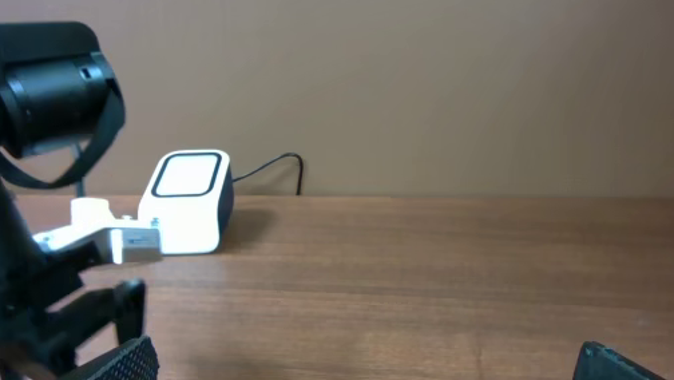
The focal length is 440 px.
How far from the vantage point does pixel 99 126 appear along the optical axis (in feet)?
0.828

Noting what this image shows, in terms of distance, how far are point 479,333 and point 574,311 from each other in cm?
9.7

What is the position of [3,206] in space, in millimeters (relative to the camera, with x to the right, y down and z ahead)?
(-166, 9, 225)

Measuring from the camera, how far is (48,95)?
234mm

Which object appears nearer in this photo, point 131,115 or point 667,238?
point 667,238

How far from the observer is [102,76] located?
10.14 inches

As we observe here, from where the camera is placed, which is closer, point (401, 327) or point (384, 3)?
point (401, 327)

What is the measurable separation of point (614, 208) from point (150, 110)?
658mm

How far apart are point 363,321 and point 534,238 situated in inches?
9.76

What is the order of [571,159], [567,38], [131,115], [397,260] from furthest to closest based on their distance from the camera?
[131,115]
[571,159]
[567,38]
[397,260]

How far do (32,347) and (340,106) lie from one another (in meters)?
0.463

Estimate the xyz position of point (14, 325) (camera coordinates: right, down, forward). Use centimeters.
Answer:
(-14.5, 6.1, 20.1)

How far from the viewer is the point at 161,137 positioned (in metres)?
0.647

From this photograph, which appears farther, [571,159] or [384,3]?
[571,159]

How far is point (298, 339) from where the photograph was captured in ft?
1.212

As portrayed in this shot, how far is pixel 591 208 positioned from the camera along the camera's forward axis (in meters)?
0.567

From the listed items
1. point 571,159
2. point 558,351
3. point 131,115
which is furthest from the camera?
point 131,115

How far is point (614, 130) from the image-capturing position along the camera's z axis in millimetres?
563

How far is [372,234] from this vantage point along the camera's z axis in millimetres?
531

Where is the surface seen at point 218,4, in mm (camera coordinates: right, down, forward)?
(-148, -233, 562)

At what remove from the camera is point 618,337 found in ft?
1.135

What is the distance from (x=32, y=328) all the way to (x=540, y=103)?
0.572m

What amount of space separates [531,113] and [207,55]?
0.438 metres
